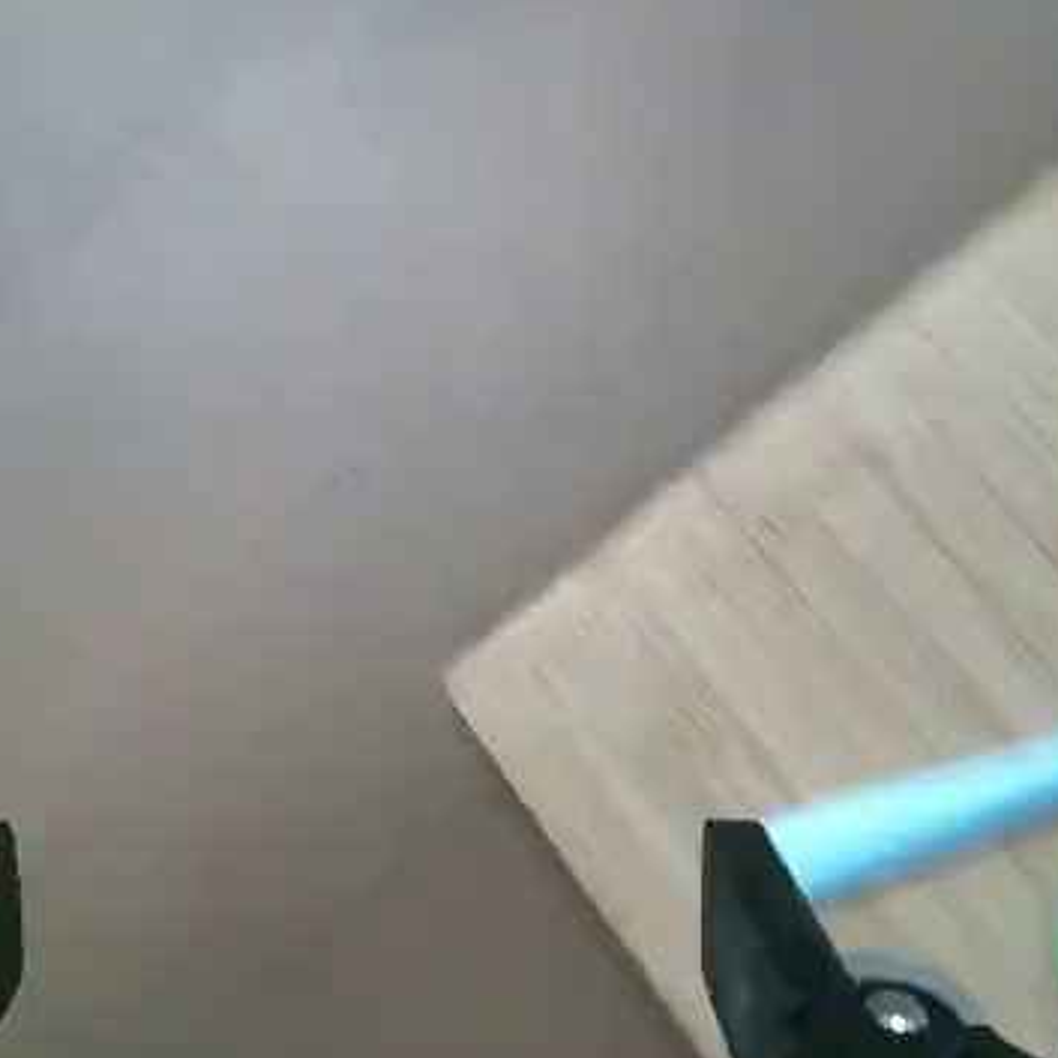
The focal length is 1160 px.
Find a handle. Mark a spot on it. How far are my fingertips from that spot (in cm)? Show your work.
Where the fingertips would meet: at (369, 831), depth ≈ 15.6 cm
Handle: at (843, 840), depth ≈ 32.8 cm
Ahead = object depth - fingertip depth = 32.8 - 15.6 = 17.2 cm
Right of the fingertips ≈ 12.5 cm
Down from the fingertips ≈ 6.4 cm
Distance = √(ahead² + right² + down²) = √(17.2² + 12.5² + 6.4²) = 22.2 cm
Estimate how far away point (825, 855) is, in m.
0.330
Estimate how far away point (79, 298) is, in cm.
46.2
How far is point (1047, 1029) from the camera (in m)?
0.308
